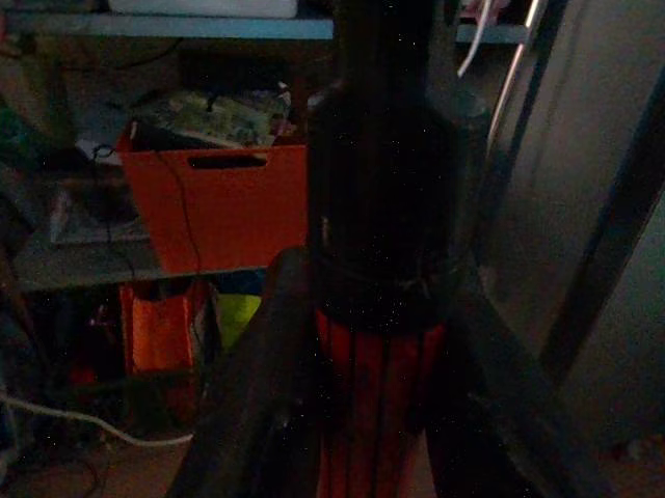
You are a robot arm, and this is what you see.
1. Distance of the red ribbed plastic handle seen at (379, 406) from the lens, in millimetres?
Roughly 69 mm.
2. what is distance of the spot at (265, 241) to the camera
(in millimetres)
Roughly 661 mm.
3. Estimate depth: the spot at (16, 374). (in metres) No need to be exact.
Roughly 0.73 m.
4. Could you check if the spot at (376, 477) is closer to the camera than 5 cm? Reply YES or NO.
NO.
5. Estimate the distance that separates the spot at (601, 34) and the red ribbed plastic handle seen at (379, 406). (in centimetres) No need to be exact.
Roughly 67 cm.
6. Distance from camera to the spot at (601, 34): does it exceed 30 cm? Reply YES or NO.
YES.
